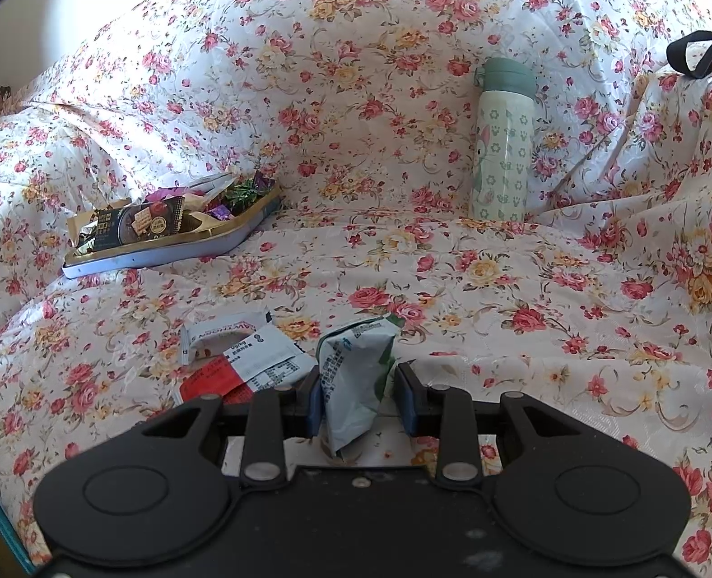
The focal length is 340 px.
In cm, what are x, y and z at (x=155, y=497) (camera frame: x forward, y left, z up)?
(4.2, 3.5, -3.6)

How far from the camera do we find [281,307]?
0.234m

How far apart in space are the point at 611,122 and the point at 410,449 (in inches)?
13.63

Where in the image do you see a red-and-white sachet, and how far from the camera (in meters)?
[247, 374], 0.163 meters

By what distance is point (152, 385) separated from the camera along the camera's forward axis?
0.579 feet

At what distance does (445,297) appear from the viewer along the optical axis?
0.223 meters

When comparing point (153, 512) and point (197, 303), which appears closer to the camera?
point (153, 512)

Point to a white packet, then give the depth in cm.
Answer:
[220,333], 19.1 cm

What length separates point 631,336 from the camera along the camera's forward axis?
15.9 cm

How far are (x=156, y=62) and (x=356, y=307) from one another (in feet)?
1.406

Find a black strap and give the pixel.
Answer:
[691,53]

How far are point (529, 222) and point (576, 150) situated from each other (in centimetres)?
10.1

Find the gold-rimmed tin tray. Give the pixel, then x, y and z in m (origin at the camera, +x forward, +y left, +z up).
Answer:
(174, 256), at (0.307, 0.184, 0.033)

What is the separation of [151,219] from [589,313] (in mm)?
411

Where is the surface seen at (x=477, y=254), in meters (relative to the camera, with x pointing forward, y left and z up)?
(0.261, -0.099, 0.028)

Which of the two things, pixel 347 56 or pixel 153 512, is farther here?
pixel 347 56

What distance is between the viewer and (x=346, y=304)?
0.229m

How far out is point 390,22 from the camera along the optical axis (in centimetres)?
26.6

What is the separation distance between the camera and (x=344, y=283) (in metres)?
0.251

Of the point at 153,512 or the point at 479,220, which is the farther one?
the point at 479,220

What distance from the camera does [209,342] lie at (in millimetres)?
191

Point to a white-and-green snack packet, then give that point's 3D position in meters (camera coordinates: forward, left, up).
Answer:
[355,381], at (0.116, 0.000, -0.032)

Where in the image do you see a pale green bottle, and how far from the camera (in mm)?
(504, 141), 293 mm
